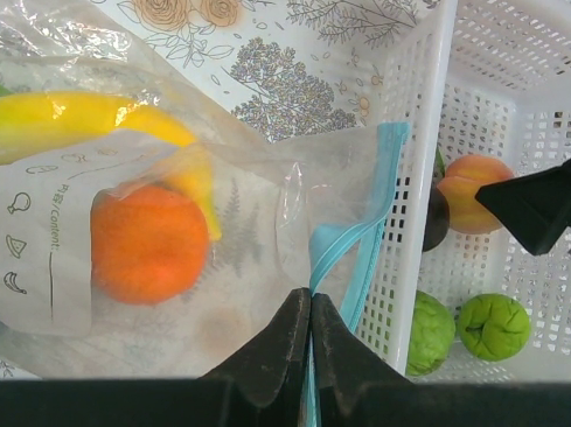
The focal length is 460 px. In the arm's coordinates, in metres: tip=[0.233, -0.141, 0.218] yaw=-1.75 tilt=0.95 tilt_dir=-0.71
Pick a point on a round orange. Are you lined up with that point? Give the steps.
Round orange: pixel (151, 236)
Going straight down, the gripper lands at: (173, 257)
Gap right in the picture ≈ -0.013 m
Gap up in the picture ≈ 0.013 m
Picture right, in the arm's axes = (cos(yaw), sin(yaw)) = (cos(-1.75), sin(-1.75)) = (-0.178, -0.984)
Picture up, in the arm's axes = (-sin(yaw), cos(yaw)) = (0.984, -0.178)
Move = gap right · picture right + gap up · picture up = -0.013 · (-0.178, -0.984) + 0.013 · (0.984, -0.178) = (0.015, 0.010) m
New position = tip + move = (0.233, -0.141) + (0.015, 0.010) = (0.248, -0.131) m
Length of the move = √(0.015² + 0.010²) = 0.018 m
Lined up (within 0.02 m)? 0.018 < 0.02, so yes
